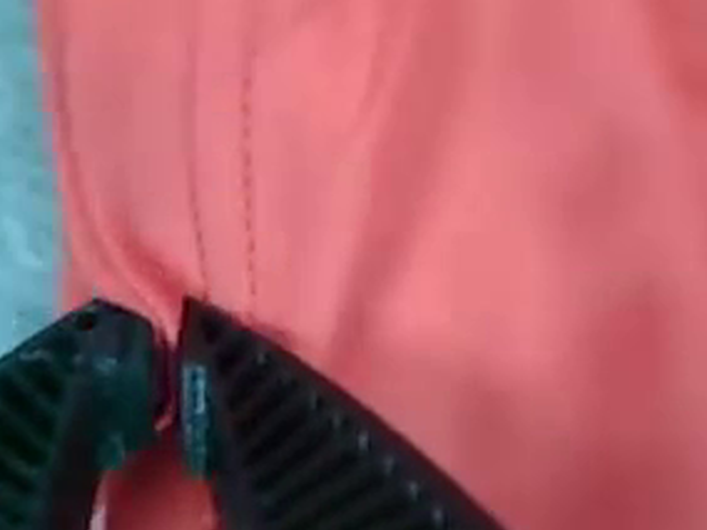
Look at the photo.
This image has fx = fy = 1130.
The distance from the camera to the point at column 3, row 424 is 106 mm.
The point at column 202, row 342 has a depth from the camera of 125 mm.
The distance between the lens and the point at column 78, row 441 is 111 mm.
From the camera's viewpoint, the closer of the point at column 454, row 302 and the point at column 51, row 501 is the point at column 51, row 501.
